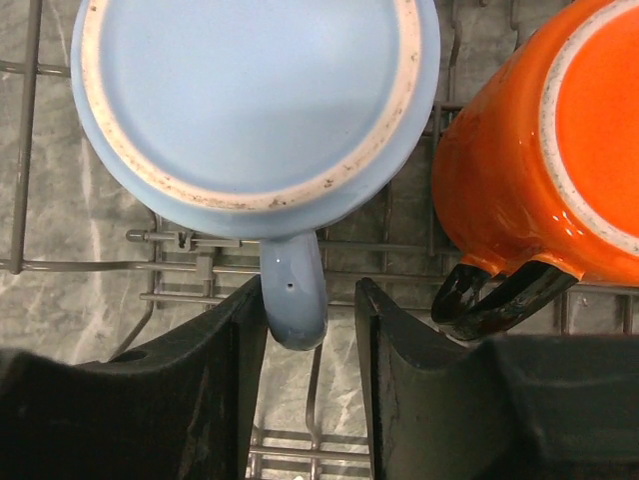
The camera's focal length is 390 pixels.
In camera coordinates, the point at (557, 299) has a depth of 18.9 cm.
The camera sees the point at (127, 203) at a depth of 20.2 cm.
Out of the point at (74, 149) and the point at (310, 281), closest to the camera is the point at (310, 281).
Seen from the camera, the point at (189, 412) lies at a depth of 5.4 cm.
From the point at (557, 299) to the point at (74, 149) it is 25.8 cm.
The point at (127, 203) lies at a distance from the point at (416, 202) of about 14.8 cm.
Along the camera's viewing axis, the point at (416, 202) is 19.4 cm out.
